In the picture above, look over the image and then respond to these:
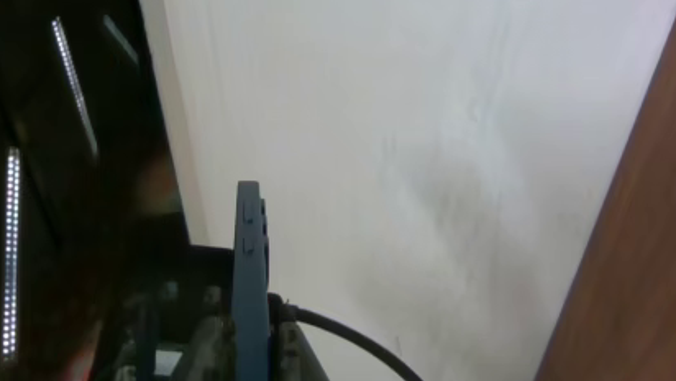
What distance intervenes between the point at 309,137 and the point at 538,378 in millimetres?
445

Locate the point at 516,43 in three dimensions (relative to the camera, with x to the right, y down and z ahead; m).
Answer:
(0.132, -0.111, 0.413)

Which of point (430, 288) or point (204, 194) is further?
point (430, 288)

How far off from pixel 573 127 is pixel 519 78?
0.073 meters

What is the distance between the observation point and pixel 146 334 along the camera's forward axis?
207 mm

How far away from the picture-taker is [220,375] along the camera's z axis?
0.235ft

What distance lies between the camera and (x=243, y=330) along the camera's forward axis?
9.2 cm

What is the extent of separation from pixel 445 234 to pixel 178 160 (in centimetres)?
26.2

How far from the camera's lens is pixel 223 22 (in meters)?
0.372

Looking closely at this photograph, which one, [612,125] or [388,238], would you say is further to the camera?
[388,238]

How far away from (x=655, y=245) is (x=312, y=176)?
10.87 inches

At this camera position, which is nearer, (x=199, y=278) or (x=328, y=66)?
(x=199, y=278)

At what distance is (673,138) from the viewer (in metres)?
0.430

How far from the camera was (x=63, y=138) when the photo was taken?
4.226 feet

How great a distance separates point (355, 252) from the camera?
0.537 metres

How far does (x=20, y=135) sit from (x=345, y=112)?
3.866 ft

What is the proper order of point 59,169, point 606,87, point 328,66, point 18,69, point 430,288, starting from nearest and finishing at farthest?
point 328,66 → point 606,87 → point 430,288 → point 18,69 → point 59,169

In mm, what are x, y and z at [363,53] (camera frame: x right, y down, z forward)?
(18, -104, 402)

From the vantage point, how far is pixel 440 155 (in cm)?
47.2

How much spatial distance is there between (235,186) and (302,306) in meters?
0.177

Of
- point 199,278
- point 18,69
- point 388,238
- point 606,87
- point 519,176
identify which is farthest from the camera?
point 18,69

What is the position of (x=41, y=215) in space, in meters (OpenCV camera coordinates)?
(-0.851, 0.076, 1.437)

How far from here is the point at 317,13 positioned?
1.241 ft
